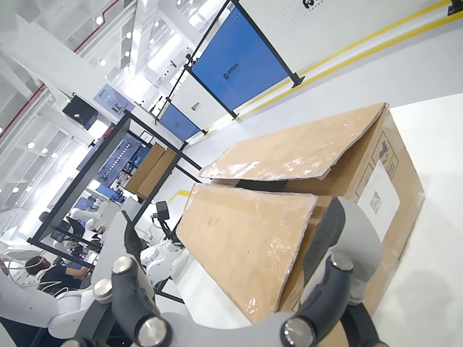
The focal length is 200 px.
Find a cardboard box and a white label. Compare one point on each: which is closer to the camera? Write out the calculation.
Cardboard box: pixel (156, 150), depth ≈ 104.0 cm
White label: pixel (379, 201), depth ≈ 20.0 cm
Comparison: 20.0 < 104.0
Closer: white label
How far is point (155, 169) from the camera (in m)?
1.019
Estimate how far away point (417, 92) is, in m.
1.051
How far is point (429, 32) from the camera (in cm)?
121.3
